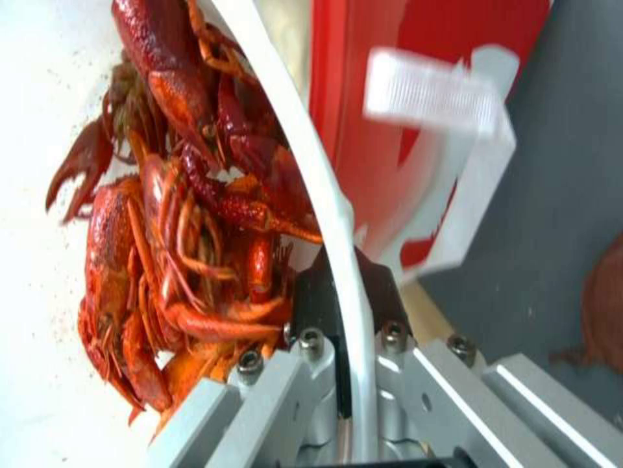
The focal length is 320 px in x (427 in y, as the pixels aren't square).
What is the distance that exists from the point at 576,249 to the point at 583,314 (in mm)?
50

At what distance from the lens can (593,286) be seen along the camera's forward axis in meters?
0.306

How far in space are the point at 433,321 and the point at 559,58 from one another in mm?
276

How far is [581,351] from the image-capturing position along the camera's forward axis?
32.9 cm

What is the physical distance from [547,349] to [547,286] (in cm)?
5.4

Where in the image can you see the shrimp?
[188, 214]

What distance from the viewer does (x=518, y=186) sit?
36.0 centimetres

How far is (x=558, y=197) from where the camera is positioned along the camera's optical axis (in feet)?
1.085

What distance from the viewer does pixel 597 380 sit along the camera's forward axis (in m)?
0.319

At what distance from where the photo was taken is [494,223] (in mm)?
385

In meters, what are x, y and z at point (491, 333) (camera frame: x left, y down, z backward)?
(-0.228, 0.095, -0.401)

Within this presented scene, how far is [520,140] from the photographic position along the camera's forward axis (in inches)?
13.94

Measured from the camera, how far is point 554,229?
0.336 meters

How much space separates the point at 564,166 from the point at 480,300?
0.149m

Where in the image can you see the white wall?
[39, 279]

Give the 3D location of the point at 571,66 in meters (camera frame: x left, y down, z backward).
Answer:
(-0.257, -0.124, -0.312)
